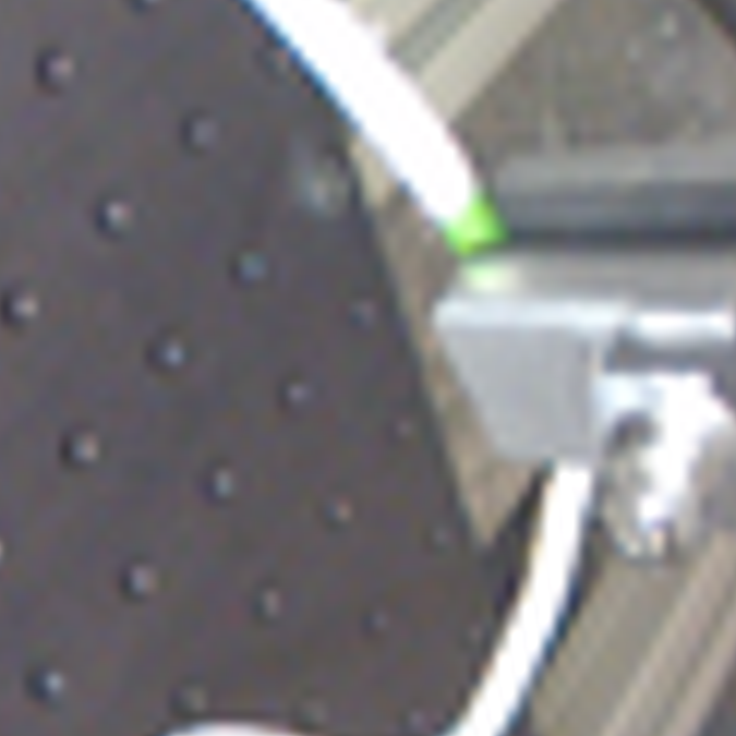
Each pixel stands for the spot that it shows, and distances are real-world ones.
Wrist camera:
<question>How far apart, point to point, are pixel column 199, row 573 and pixel column 126, row 211?</question>
<answer>0.058 meters</answer>
<question>Next: pixel column 440, row 30 or pixel column 126, row 211, which is closer to the camera?</question>
<answer>pixel column 126, row 211</answer>
<question>What's the distance to pixel column 295, row 428 from the camera position?</question>
<answer>0.279 meters</answer>
<question>Find the distance between pixel column 235, row 561 and the camera.</question>
<answer>0.269 meters</answer>
